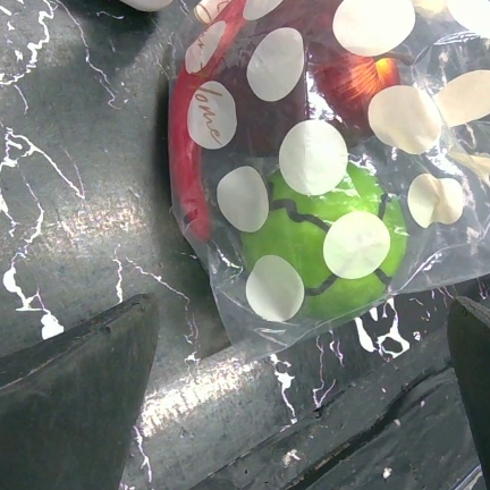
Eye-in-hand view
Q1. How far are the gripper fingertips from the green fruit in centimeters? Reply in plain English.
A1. Something like 6.0 cm.

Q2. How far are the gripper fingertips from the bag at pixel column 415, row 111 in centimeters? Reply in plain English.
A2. Something like 8.8 cm.

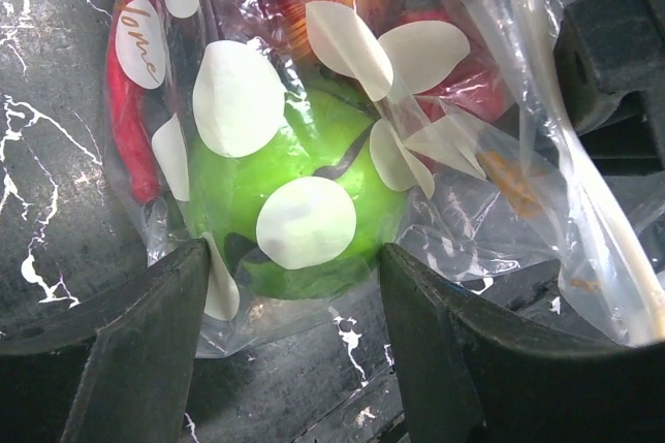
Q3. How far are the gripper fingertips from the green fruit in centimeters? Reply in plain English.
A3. Something like 4.1 cm.

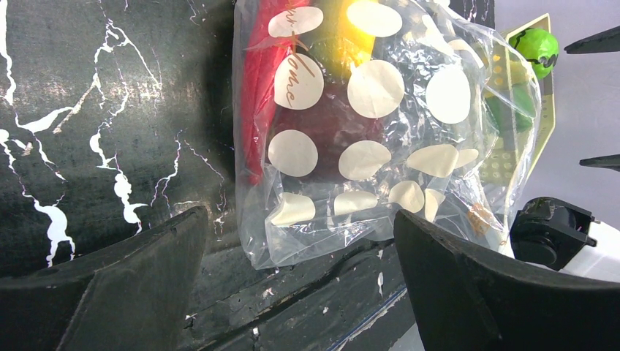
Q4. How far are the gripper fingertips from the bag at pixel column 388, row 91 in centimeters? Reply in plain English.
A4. Something like 7.7 cm.

